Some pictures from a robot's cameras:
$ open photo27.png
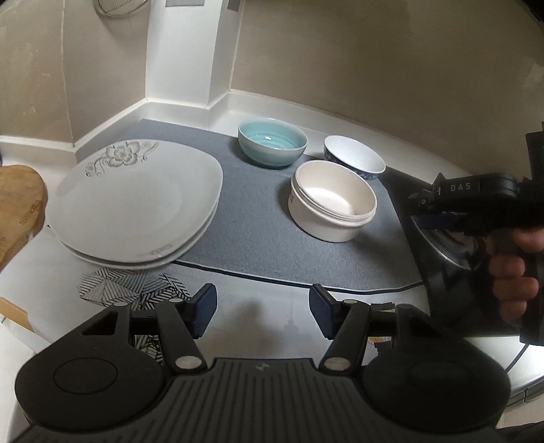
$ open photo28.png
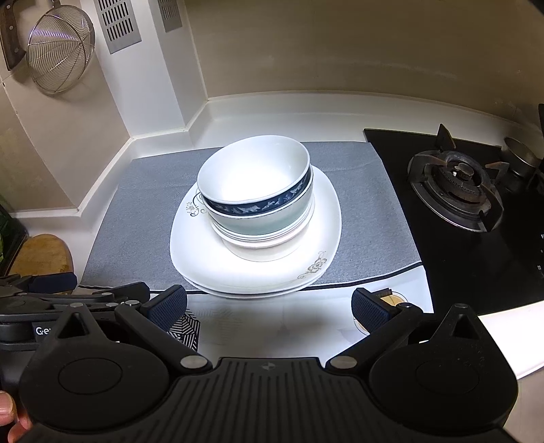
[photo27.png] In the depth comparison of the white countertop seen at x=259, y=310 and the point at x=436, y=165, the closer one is the white countertop seen at x=259, y=310.
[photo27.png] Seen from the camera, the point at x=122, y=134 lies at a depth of 39 cm.
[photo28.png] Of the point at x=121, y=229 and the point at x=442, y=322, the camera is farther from the point at x=121, y=229.
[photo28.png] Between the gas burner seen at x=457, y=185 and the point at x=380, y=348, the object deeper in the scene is the gas burner seen at x=457, y=185.
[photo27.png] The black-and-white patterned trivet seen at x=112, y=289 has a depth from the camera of 21 cm.
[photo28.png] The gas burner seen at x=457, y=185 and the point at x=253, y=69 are 48 cm apart.
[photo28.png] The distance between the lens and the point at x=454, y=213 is 33 cm.
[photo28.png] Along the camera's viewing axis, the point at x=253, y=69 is 50 cm out.
